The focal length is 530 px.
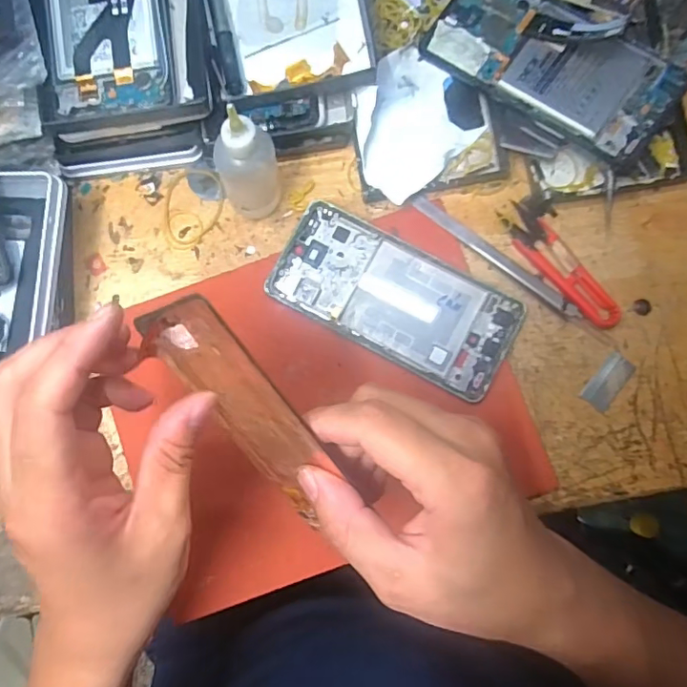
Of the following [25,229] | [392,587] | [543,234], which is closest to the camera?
[392,587]

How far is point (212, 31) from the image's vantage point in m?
0.333

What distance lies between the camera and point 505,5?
14.13 inches

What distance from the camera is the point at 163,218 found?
367 millimetres

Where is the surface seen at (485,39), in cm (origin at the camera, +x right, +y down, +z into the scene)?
(9.1, -19.8, 35.6)

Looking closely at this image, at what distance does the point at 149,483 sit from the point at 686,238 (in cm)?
36.6

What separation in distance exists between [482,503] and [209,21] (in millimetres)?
321

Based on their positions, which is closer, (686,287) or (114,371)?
(114,371)

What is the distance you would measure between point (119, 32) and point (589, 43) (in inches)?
11.30

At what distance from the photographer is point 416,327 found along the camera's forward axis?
355 millimetres

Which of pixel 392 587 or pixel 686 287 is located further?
pixel 686 287

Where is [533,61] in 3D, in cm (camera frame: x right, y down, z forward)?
(12.0, -17.9, 34.9)

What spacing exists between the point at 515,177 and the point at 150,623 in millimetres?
345

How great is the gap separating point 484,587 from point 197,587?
194 mm

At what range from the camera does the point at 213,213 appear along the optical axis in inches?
14.55

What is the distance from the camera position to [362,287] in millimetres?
358

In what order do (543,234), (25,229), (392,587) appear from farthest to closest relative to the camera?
(543,234) → (25,229) → (392,587)

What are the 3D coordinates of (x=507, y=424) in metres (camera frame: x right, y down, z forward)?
(0.103, 0.051, 0.345)

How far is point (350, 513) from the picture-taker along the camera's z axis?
0.231 m

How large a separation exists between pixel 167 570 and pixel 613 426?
0.282 m

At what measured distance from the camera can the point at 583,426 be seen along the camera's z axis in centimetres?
35.2

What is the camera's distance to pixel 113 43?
1.008ft

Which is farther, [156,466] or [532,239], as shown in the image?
[532,239]
